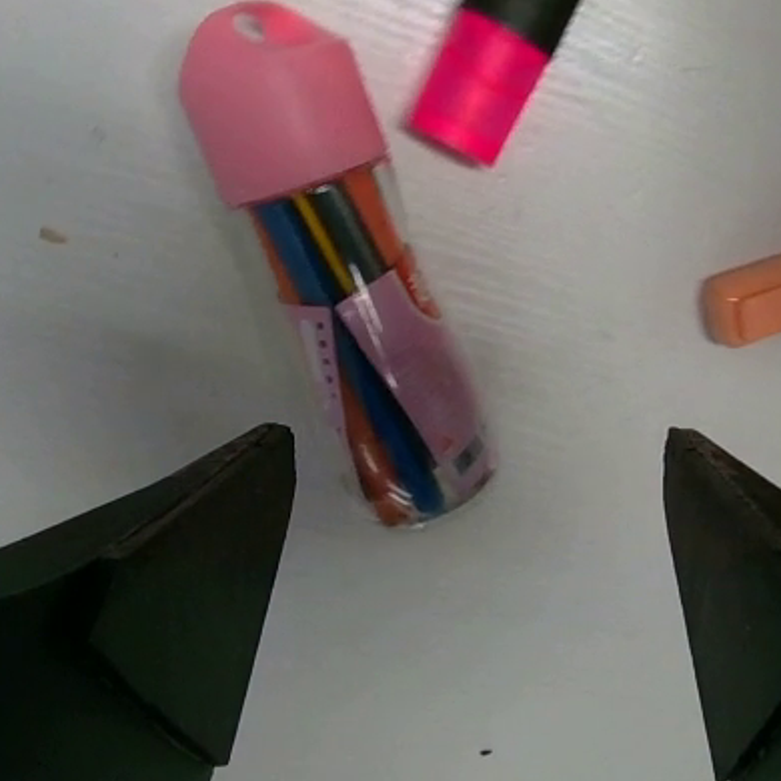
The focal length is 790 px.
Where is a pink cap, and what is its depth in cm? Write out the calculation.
Location: (275, 103)
Edge pixels: (239, 4), (307, 184)
Span in pixels = √((307 - 239)² + (184 - 4)²) = 192 px
True span ≈ 4.3 cm
Distance = focal length · true span / span in pixels = 790 · 4.3 / 192 = 17.7 cm
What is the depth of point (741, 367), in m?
0.264
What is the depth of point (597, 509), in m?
0.271
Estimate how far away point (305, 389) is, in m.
0.235
